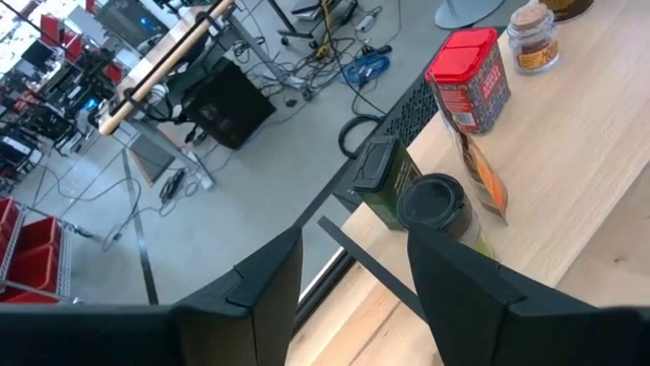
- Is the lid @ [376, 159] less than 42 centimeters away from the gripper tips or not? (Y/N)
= Y
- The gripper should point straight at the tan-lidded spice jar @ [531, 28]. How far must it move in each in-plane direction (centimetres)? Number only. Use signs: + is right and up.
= (18.4, 9.0)
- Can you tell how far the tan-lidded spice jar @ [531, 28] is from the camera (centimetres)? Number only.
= 31.2
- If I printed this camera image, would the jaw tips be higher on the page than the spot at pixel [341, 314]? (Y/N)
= Y
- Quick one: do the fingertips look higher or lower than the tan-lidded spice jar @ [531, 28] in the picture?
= lower
